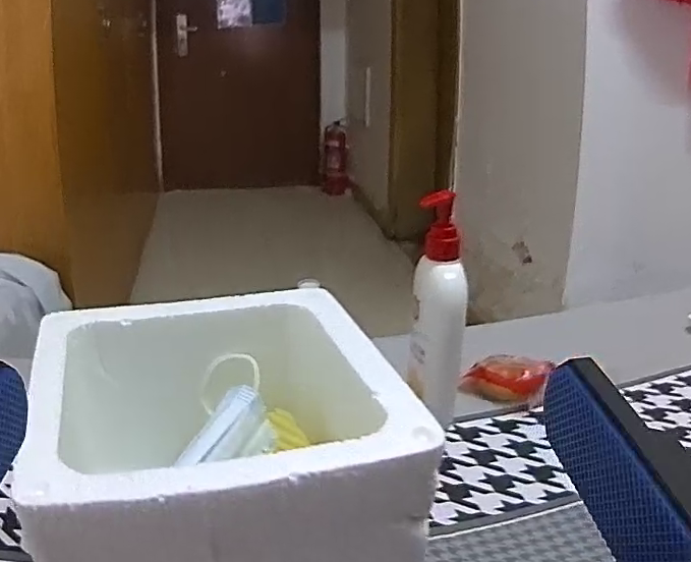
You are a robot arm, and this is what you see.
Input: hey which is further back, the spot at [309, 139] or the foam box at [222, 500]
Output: the spot at [309, 139]
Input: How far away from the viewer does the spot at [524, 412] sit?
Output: 0.54 meters
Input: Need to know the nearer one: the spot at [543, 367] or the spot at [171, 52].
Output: the spot at [543, 367]
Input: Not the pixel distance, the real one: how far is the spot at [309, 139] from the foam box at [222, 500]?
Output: 3.90 meters
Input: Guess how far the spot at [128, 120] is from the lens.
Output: 2.49 meters
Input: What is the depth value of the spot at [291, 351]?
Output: 0.39 meters
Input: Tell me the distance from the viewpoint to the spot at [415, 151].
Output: 3.00 meters
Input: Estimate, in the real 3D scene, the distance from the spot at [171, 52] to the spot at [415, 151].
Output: 1.72 meters
